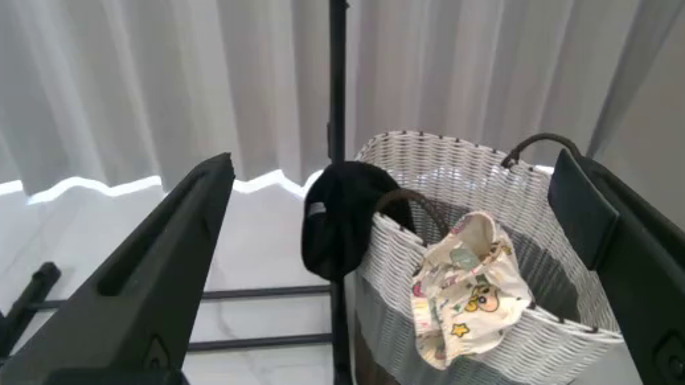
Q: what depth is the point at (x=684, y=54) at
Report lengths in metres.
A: 1.136 metres
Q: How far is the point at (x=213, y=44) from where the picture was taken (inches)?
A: 46.6 inches
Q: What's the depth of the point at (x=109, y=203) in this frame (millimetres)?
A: 1305 millimetres
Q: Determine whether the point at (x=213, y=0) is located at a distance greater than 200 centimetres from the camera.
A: Nope
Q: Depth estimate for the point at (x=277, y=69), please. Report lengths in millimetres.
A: 1246 millimetres
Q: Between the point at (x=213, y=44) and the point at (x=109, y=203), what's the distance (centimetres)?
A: 57.0 centimetres
